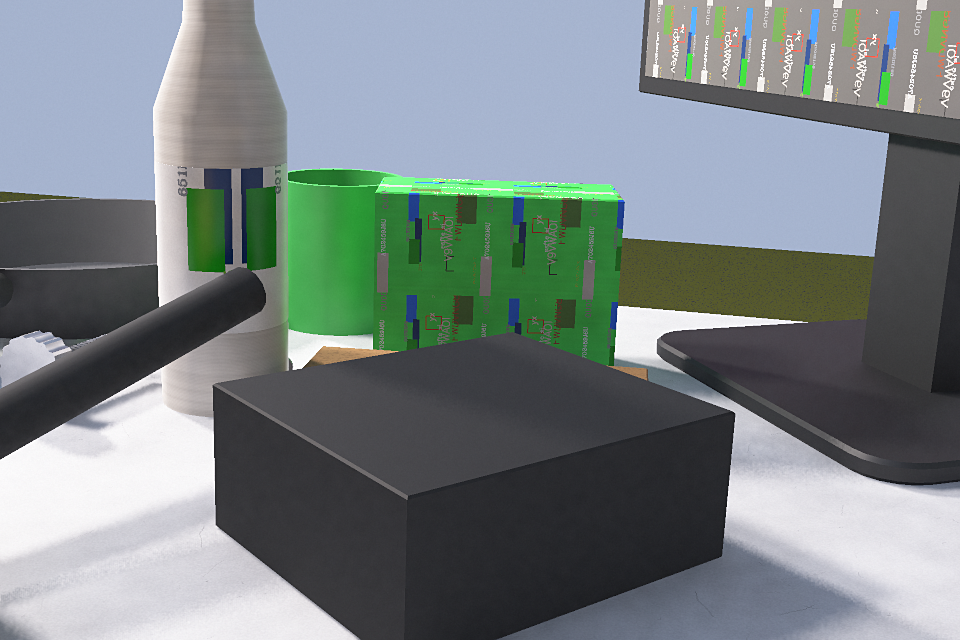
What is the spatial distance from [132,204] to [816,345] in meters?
0.486

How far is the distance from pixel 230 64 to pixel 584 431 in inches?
9.63

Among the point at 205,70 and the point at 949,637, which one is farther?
the point at 205,70

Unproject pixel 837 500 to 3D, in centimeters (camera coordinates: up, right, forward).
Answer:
(-7.3, 14.4, 48.3)

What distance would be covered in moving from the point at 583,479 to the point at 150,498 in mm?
182

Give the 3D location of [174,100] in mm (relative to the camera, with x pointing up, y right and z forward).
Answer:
(96, -133, 522)

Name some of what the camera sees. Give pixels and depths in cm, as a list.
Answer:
- mug [331,250]: 68.2 cm

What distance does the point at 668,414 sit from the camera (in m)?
0.408

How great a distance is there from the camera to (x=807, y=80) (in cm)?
66.1

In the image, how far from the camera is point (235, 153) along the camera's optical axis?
0.524 m

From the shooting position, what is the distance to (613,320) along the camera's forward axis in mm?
613

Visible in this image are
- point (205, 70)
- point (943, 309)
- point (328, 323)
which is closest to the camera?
point (205, 70)

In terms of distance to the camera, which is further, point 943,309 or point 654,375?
point 654,375

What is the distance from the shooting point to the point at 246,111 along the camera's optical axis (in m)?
0.523

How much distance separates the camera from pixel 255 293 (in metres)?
0.508

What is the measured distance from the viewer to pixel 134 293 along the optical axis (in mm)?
662

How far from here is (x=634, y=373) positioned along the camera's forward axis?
0.574 m

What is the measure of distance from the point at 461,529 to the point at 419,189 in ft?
0.958
